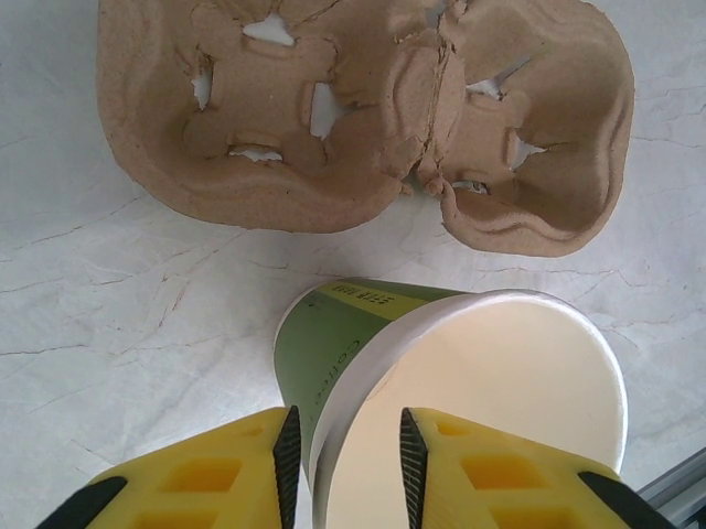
> What's the as-the-crow-flies distance from the pulp carrier at 364,121 to point 132,352? (in cm)
12.9 cm
> What's the as-the-crow-flies distance from the tabletop at 110,308 to point 267,358? (in cm)
6.6 cm
> What's the as-the-crow-flies distance from point 138,174 to the dark-green cup at 332,353? (in cm)
7.7 cm
> What's the as-the-crow-flies distance from point 478,99 to point 431,387? (in cm)
13.7 cm
> What's the as-the-crow-flies distance from point 421,324 to point 473,119? (in cm)
15.2 cm
> Tell me how far into the scene the pulp carrier at 364,121 sits, measured from the camera. (in cm)
16.8 cm
> Check whether the distance from the camera to point 421,324 exceeds 3.8 cm. True or false?
true
> The dark-green cup at 332,353 is it farther from camera than point 431,387? True or false?
false
